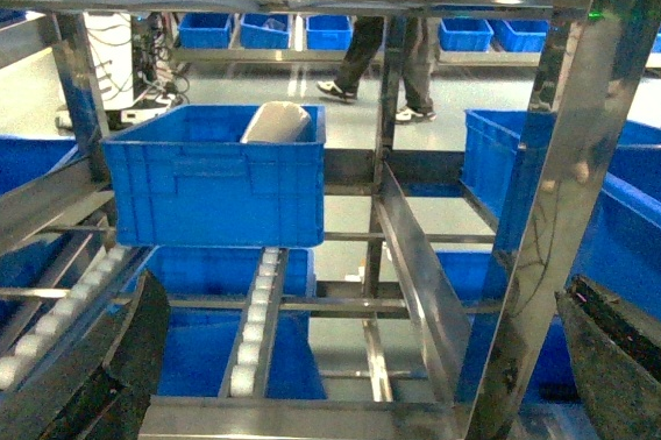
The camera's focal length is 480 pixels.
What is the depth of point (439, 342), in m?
0.53
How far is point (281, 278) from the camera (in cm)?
65.3
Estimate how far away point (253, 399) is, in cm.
43.5
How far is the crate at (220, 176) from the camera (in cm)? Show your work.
Actual size ≈ 30.0 cm
Edge pixels: (112, 176), (322, 176)
Apparent size = 322 - 112 = 210 px
Distance = focal length · actual size / apparent size = 480 · 30.0 / 210 = 68.6 cm
